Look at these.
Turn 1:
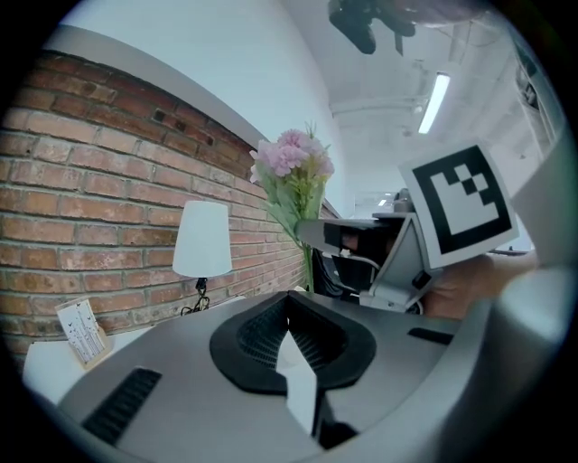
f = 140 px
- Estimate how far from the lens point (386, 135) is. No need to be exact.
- about 79 inches
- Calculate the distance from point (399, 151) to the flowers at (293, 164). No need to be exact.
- about 146 inches
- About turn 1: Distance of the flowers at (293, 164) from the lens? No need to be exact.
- about 6 inches
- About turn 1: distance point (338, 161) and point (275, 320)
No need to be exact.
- about 95 inches
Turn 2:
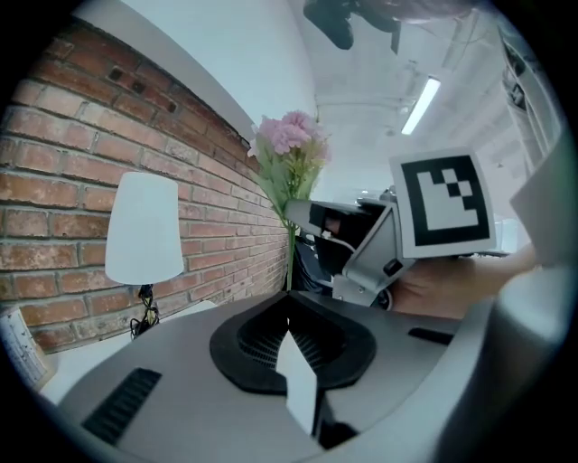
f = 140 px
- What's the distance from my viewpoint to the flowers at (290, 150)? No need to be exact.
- about 6 inches
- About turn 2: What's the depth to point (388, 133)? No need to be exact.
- about 76 inches
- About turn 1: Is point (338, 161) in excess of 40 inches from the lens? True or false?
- true
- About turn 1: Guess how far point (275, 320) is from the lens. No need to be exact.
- about 3 inches
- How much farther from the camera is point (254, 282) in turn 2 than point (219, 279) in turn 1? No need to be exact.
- 12 inches
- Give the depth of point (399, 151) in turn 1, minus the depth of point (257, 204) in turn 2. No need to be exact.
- 61 inches
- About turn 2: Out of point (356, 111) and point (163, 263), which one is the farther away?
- point (356, 111)
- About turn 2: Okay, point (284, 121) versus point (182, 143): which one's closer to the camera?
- point (284, 121)
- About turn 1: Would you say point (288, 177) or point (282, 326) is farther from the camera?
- point (288, 177)
